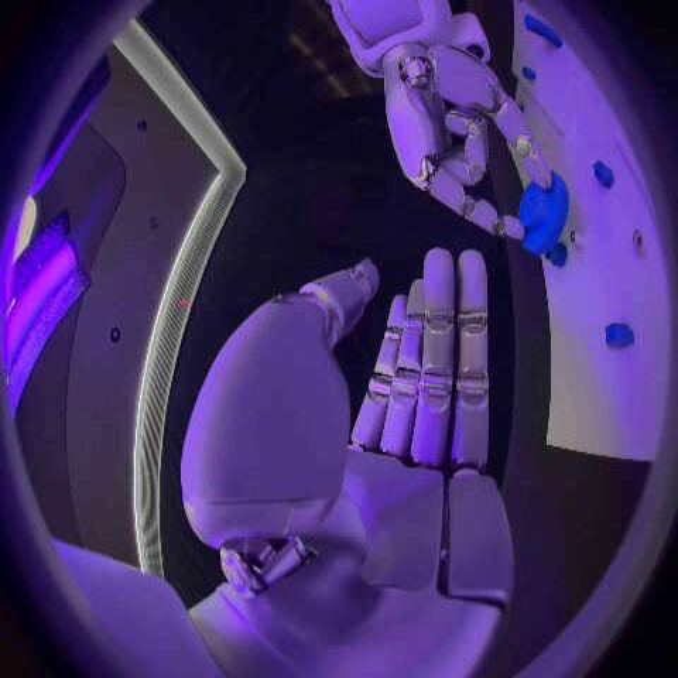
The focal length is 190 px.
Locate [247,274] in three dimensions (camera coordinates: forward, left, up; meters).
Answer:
(1.004, 0.541, 0.292)

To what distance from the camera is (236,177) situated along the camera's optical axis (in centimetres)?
133.9

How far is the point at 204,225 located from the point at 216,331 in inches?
30.88

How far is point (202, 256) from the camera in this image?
118.4cm

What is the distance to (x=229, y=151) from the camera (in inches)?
48.58

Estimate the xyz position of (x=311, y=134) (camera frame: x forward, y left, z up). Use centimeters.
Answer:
(117.3, 24.2, 127.1)

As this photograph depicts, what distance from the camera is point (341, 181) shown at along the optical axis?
926mm

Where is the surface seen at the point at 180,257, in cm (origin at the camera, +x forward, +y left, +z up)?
(106.0, 118.5, 47.2)

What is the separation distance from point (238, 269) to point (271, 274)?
0.31 metres

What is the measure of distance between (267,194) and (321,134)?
553mm

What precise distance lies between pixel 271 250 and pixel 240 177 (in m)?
1.02

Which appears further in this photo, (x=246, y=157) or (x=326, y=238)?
(x=246, y=157)

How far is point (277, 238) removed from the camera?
990 millimetres

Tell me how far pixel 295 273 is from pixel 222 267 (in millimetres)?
651

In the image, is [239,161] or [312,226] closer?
[312,226]

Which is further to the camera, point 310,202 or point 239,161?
point 239,161

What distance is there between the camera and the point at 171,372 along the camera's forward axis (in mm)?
1022

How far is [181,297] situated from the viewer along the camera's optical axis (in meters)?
1.08

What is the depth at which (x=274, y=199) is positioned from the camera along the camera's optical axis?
3.620ft

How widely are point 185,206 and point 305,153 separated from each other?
98.7cm

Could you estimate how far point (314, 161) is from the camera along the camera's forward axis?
1066 millimetres
